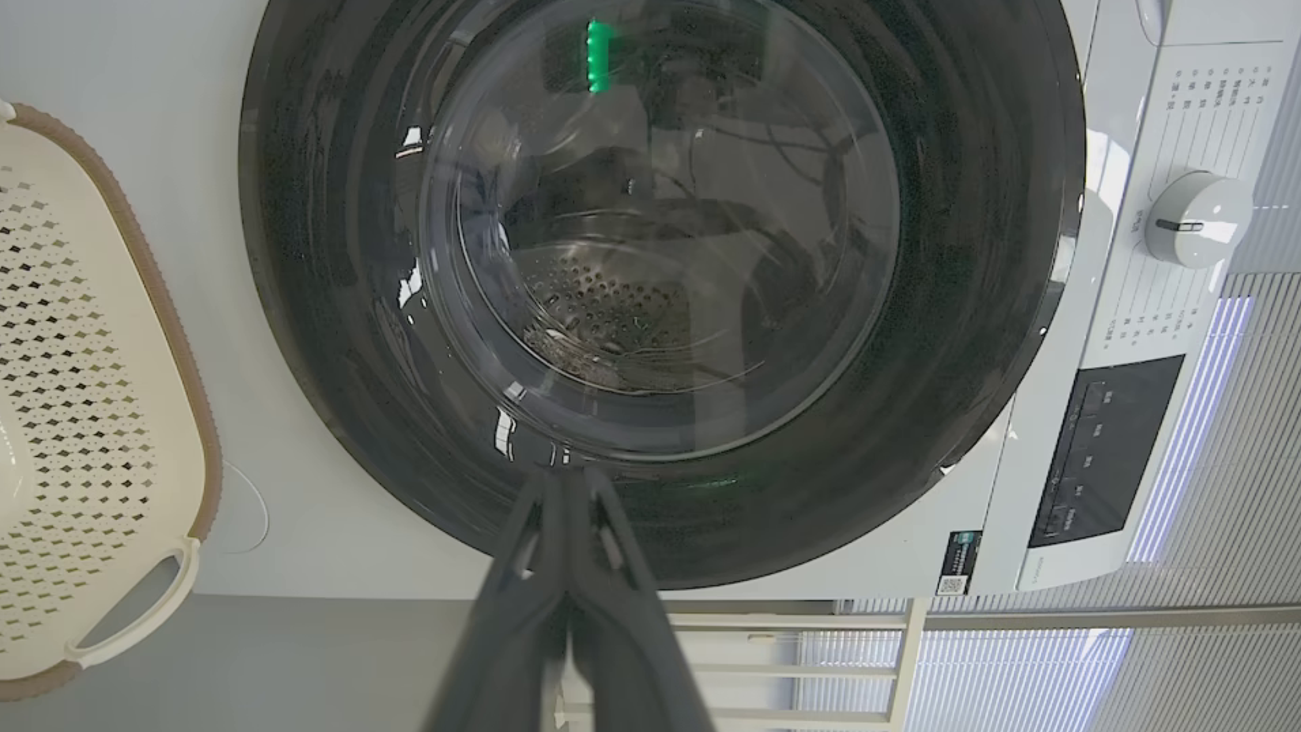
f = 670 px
> For the white knob to end up at the washing machine at (674, 191), does it shift right or left?
(1) right
(2) left
(2)
> Quick one: the white knob wider than 2.8 cm?
(1) No
(2) Yes
(2)
